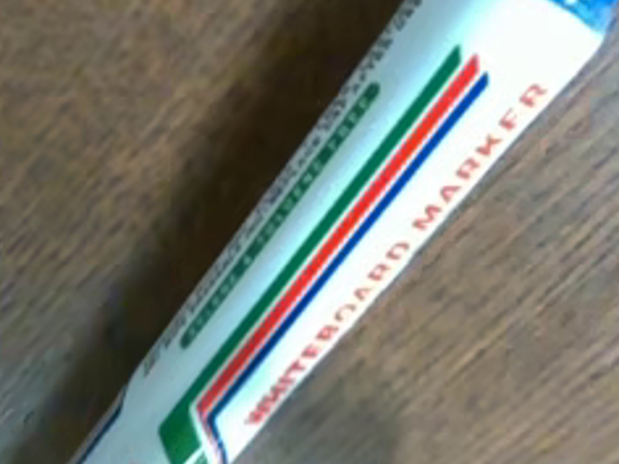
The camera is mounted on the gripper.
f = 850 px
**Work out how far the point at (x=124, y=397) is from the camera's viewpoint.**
Estimated at 96 millimeters.

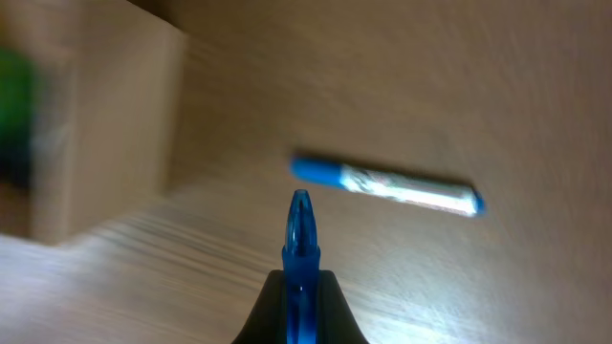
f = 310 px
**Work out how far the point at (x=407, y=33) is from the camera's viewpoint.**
Estimated at 216 millimeters.

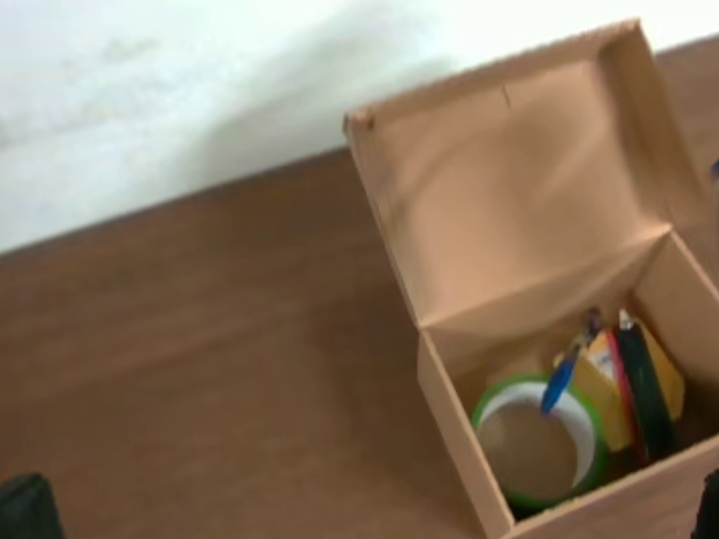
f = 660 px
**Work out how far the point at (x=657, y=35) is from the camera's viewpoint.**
Estimated at 634 millimeters.

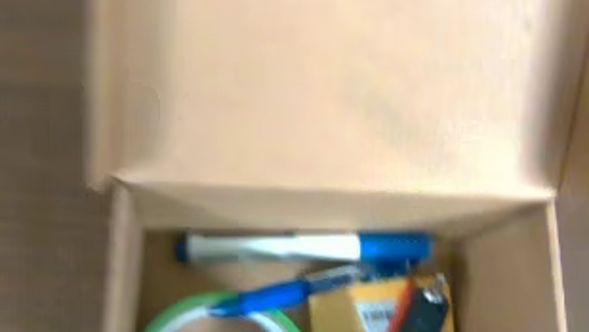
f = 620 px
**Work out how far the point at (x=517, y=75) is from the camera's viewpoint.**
Estimated at 269 millimeters.

